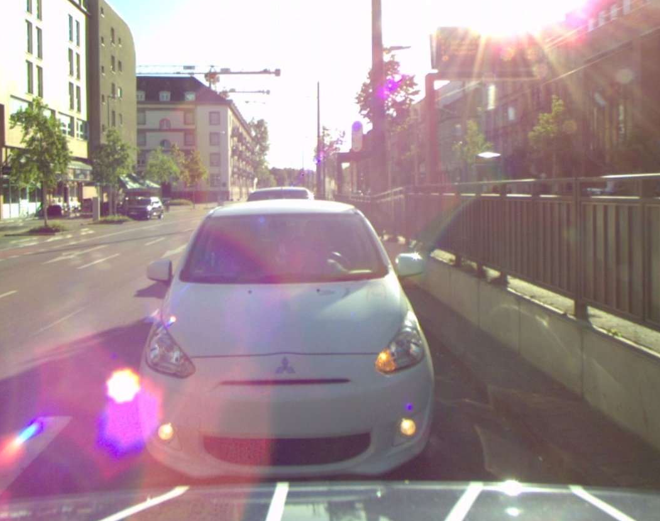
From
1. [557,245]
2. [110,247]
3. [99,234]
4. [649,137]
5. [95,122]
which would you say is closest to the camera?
[557,245]

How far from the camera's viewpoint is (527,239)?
492 centimetres

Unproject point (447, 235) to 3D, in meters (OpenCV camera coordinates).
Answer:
(1.44, -0.35, 7.31)

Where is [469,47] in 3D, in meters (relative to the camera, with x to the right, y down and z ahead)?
(2.03, -3.16, 8.34)

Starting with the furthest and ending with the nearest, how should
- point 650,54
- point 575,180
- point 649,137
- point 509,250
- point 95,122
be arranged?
1. point 575,180
2. point 95,122
3. point 650,54
4. point 649,137
5. point 509,250

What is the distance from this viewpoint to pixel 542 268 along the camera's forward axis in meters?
4.61

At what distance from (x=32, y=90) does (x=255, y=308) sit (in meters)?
40.7

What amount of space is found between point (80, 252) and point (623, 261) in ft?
55.8

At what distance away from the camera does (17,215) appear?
36.7m

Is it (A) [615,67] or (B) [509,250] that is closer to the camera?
(B) [509,250]

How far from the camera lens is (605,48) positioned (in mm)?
48726

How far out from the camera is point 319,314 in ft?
11.3

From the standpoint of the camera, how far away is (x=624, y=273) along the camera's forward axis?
11.7 feet

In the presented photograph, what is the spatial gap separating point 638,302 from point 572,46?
2282 inches

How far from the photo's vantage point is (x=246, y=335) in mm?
3185

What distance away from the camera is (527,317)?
4.93 m

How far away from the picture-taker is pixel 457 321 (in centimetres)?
653

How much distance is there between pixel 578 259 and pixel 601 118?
182ft

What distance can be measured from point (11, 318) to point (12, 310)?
1.99 ft

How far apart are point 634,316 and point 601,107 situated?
56119 millimetres

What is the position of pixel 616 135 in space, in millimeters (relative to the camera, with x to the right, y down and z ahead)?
(24466, -10968, 50626)

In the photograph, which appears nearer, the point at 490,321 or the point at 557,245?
the point at 557,245

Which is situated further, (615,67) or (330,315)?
(615,67)
